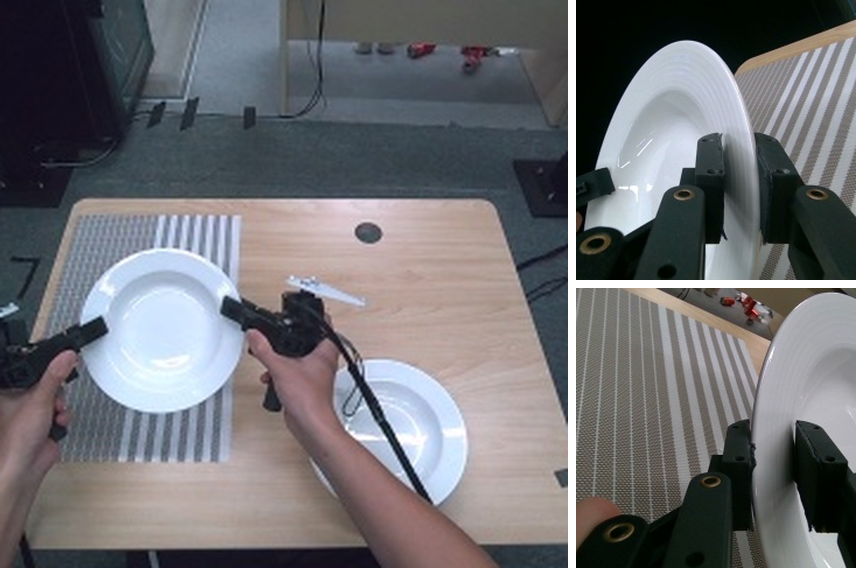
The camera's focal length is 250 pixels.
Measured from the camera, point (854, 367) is 16.5 centimeters away.
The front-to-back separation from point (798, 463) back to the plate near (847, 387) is 8.0 centimeters.
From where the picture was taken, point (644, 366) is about 28.0 centimeters away.
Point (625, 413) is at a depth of 23.5 centimeters.
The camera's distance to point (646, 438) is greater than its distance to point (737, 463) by 15.6 centimeters.
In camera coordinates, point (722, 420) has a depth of 29.3 centimeters.
